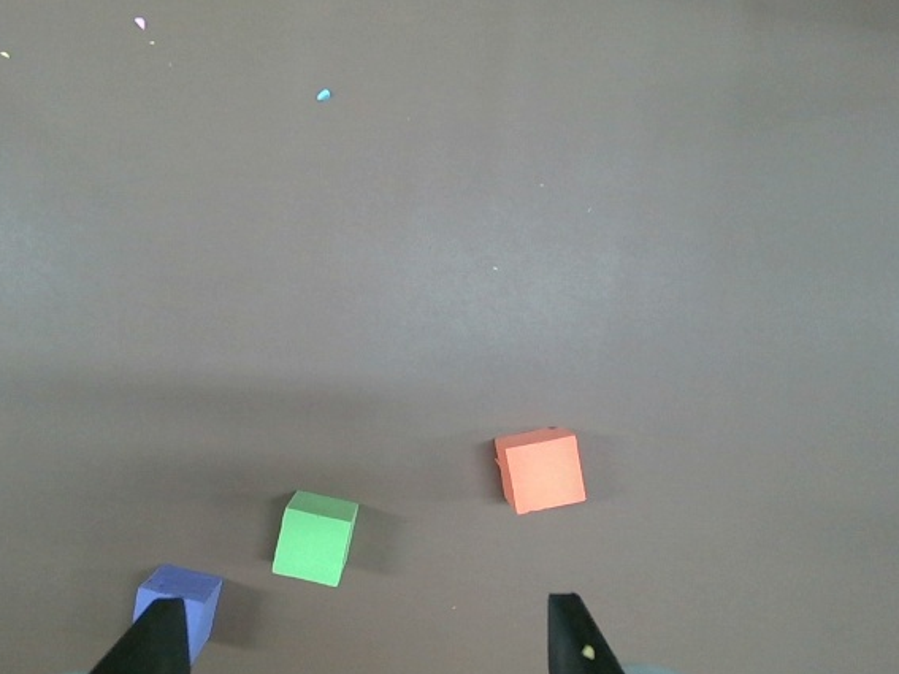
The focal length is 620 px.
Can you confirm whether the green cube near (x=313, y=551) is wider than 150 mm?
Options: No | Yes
No
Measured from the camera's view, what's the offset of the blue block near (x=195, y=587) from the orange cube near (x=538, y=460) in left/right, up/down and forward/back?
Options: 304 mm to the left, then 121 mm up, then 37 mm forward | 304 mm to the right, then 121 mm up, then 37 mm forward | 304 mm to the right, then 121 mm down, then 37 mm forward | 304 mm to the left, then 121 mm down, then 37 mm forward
304 mm to the left, then 121 mm down, then 37 mm forward
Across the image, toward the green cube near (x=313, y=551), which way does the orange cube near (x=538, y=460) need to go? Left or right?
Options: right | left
left
